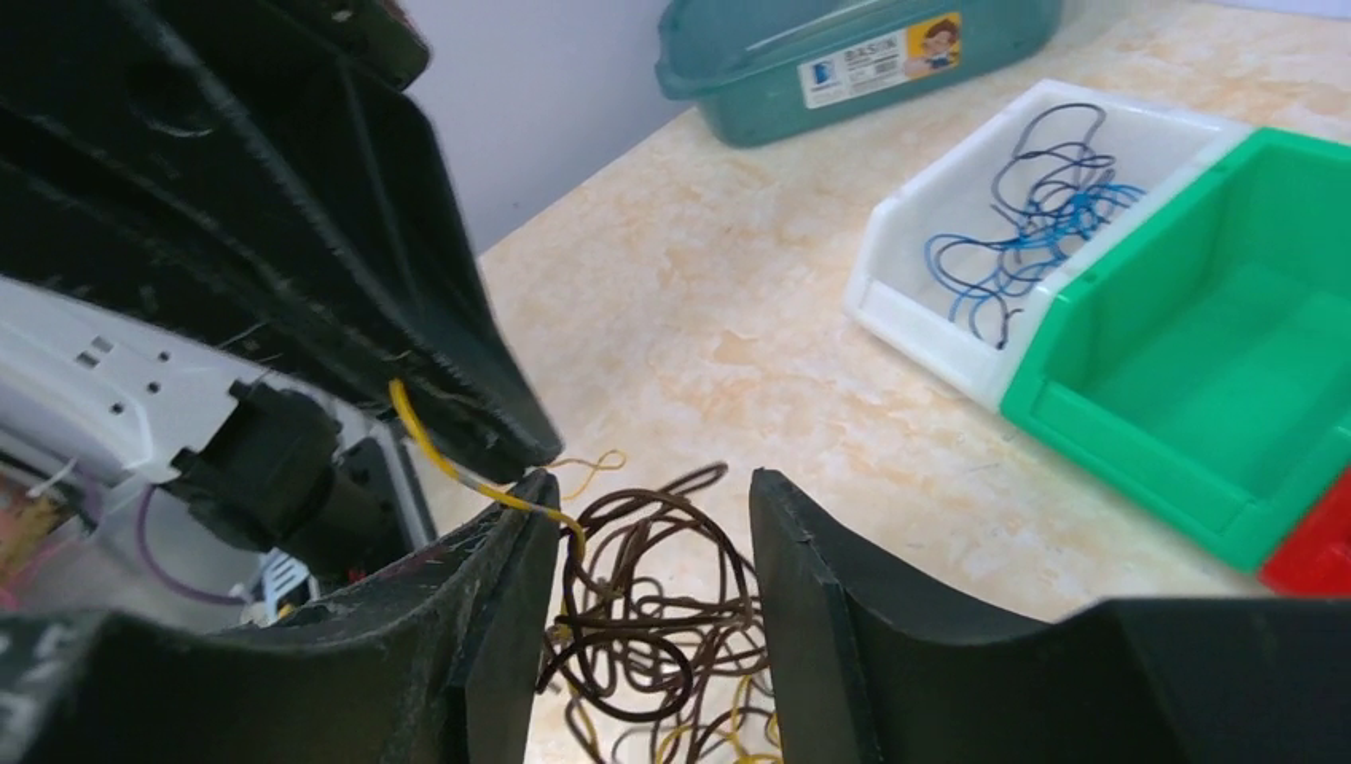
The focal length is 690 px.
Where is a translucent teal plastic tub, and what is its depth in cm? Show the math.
Location: (786, 64)
Endpoints: (657, 73), (980, 73)
Apparent span = 980 - 657 = 323 px
Physical span ≈ 27.4 cm
Distance = focal length · physical span / apparent span = 690 · 27.4 / 323 = 58.5 cm
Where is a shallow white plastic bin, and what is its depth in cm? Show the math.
Location: (1165, 142)
Endpoints: (899, 350), (1127, 99)
Apparent span = √((1127 - 899)² + (350 - 99)²) = 339 px
Physical span ≈ 18.7 cm
Distance = focal length · physical span / apparent span = 690 · 18.7 / 339 = 38.1 cm
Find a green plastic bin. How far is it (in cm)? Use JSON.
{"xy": [1179, 385], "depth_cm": 34.8}
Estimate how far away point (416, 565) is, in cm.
9.2
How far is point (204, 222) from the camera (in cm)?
9.2
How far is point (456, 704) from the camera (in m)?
0.07
